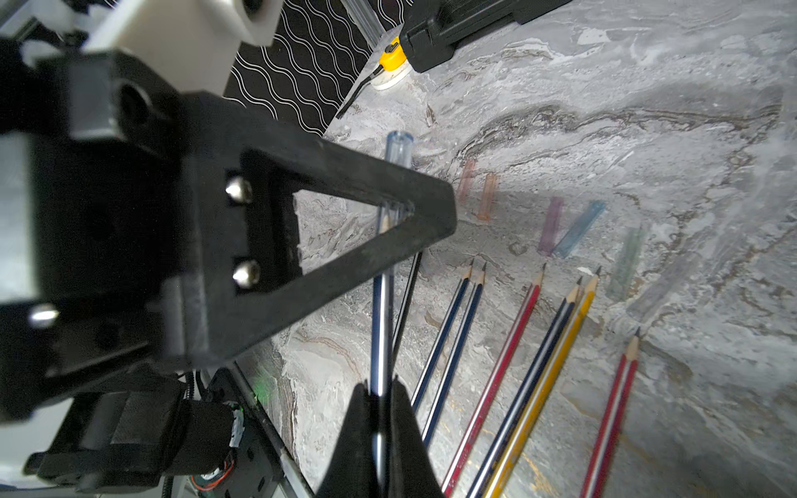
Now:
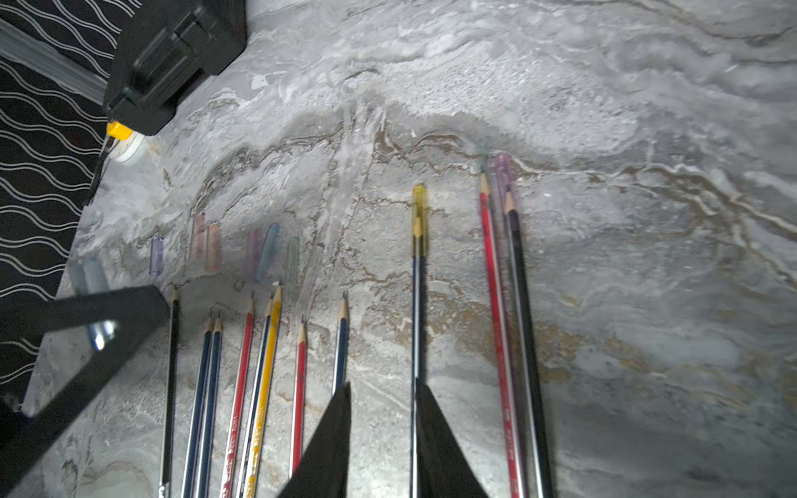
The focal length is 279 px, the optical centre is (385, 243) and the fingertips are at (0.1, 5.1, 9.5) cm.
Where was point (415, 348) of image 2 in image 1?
out of view
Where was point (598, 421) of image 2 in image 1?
out of view
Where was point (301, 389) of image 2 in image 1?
[619, 416]
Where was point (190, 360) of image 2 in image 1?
[432, 295]
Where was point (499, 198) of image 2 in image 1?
out of view
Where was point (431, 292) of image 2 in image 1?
out of view
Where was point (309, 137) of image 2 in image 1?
[688, 114]
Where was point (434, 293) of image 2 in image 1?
out of view
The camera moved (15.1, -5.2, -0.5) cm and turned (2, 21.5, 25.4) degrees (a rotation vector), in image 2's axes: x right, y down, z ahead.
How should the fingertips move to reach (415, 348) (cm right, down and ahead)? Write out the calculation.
Match in image 1: out of view, so can't triangulate
Depth by eye ≈ 16.6 cm
Right of the camera ≈ 1.8 cm
Down from the camera ≈ 5.8 cm
From the fingertips = (right, down, depth) - fingertips = (1.8, 5.8, 16.6) - (0.1, 5.1, 9.5) = (1.7, 0.7, 7.1) cm
Would the fingertips close on that exact spot? no
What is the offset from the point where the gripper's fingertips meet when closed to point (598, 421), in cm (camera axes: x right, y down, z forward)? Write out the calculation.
Match in image 1: out of view, so can't triangulate
Depth by eye ≈ 12.4 cm
Right of the camera ≈ 9.5 cm
Down from the camera ≈ 7.4 cm
From the fingertips = (right, down, depth) - fingertips = (9.5, 7.4, 12.4) - (0.1, 5.1, 9.5) = (9.4, 2.3, 2.9) cm
Would the fingertips close on that exact spot? no
